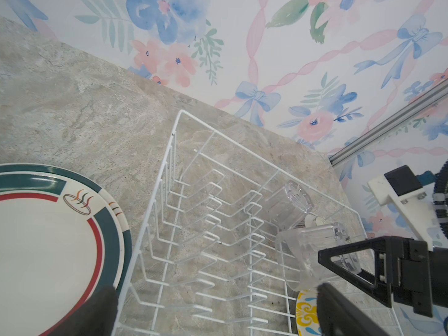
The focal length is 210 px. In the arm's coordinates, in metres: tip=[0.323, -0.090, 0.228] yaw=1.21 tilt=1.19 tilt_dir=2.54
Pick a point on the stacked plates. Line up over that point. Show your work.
Stacked plates: pixel (7, 258)
Where the gripper would land: (120, 328)
Error right in the image ≈ -0.123 m
Error up in the image ≈ 0.050 m
Image right, in the arm's axes = (cos(yaw), sin(yaw)) = (cos(1.21), sin(1.21)) = (0.353, 0.936)
Image up, in the arm's axes = (-sin(yaw), cos(yaw)) = (-0.936, 0.353)
Move = error right × image right + error up × image up = -0.123 × (0.353, 0.936) + 0.050 × (-0.936, 0.353) = (-0.090, -0.097) m
New position = tip + move = (0.323, -0.090) + (-0.090, -0.097) = (0.233, -0.187) m
Distance to move = √((-0.090)² + (-0.097)²) = 0.132 m
Lined up to begin with (within 0.02 m)? 0.132 ≥ 0.02, so no
